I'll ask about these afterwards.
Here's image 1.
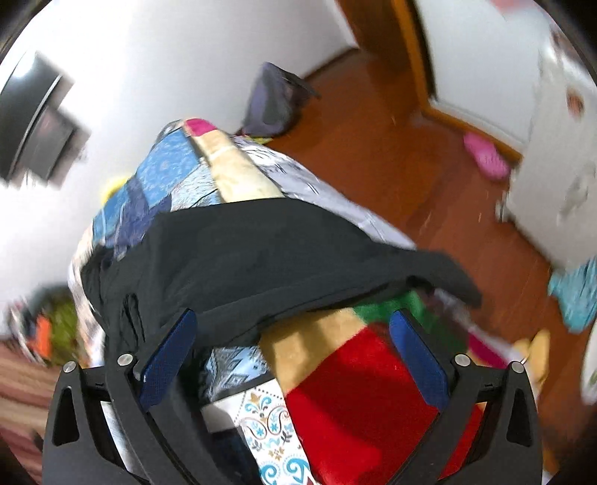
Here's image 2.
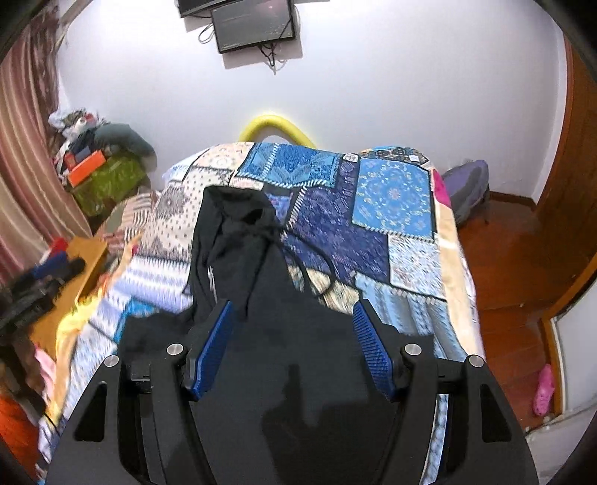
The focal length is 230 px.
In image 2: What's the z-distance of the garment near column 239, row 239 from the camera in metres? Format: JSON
{"value_m": 0.338}
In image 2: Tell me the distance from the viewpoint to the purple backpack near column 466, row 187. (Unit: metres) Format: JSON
{"value_m": 0.946}
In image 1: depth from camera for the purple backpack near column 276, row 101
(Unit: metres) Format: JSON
{"value_m": 1.113}
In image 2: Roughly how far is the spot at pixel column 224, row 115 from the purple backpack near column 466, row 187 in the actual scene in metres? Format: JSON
{"value_m": 1.436}
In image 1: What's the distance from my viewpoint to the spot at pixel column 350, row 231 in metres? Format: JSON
{"value_m": 0.254}
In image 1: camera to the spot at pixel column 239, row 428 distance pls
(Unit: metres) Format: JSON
{"value_m": 0.157}
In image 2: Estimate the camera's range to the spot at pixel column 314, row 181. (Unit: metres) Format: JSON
{"value_m": 0.518}
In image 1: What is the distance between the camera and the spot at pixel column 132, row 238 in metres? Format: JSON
{"value_m": 0.479}
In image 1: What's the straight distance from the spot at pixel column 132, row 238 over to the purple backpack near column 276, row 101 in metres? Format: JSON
{"value_m": 1.071}
